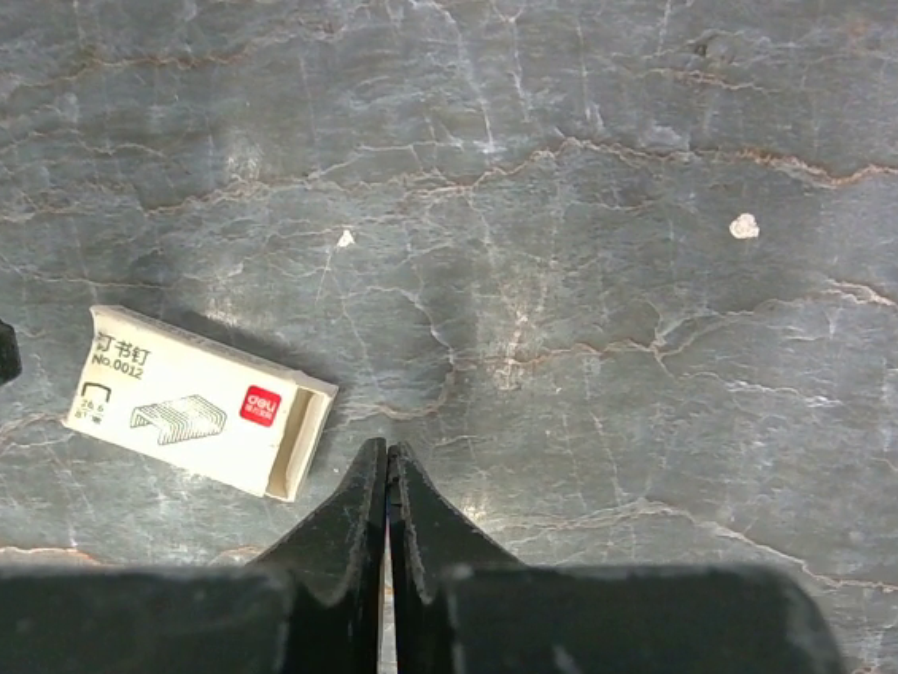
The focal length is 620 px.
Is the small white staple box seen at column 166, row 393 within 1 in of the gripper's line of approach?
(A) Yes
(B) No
(B) No
